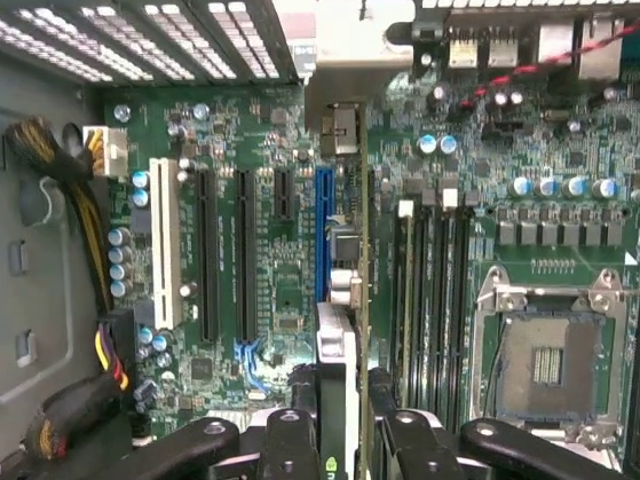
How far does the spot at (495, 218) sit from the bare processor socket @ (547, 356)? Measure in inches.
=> 3.0
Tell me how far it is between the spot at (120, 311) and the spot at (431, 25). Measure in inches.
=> 8.0
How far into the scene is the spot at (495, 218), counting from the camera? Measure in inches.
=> 9.0
